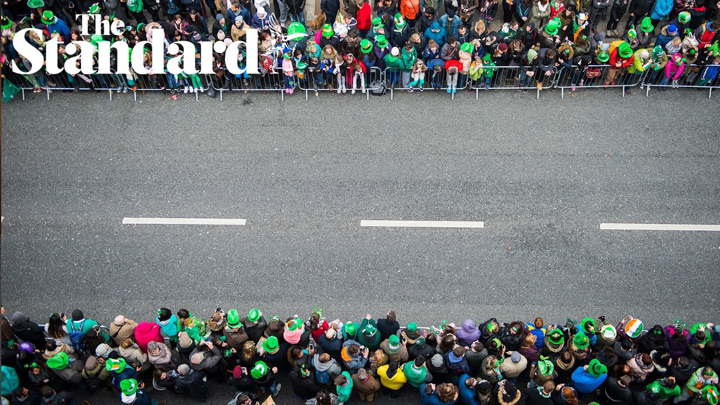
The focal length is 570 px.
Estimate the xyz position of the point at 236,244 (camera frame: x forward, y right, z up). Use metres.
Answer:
(10.66, -2.31, -0.78)

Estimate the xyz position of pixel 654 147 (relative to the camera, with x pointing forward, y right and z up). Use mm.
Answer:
(11797, 6105, 1137)

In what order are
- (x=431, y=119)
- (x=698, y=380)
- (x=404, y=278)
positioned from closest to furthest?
(x=698, y=380) → (x=404, y=278) → (x=431, y=119)

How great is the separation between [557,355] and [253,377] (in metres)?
4.73

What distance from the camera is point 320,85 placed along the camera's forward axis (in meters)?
13.1

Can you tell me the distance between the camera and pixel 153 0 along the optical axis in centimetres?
1377

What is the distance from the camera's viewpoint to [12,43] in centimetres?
1270

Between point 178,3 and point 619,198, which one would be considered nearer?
point 619,198

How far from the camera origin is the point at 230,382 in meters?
8.40

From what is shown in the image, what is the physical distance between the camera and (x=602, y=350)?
8164 mm

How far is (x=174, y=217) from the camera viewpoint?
10992mm

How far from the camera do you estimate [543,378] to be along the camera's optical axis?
809 centimetres

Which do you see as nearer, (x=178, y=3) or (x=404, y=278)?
(x=404, y=278)

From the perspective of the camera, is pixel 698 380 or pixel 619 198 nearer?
pixel 698 380

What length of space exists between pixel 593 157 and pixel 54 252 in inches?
422

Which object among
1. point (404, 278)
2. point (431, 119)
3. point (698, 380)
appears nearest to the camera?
point (698, 380)

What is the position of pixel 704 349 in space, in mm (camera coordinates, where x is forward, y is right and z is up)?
(8297, 5024, -2137)

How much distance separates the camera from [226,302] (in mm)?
9977

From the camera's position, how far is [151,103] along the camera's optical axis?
1283 centimetres

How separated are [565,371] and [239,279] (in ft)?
18.4

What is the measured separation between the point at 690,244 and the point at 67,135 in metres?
12.7

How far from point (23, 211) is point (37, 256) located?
117 cm

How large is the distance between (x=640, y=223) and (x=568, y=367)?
3902 millimetres
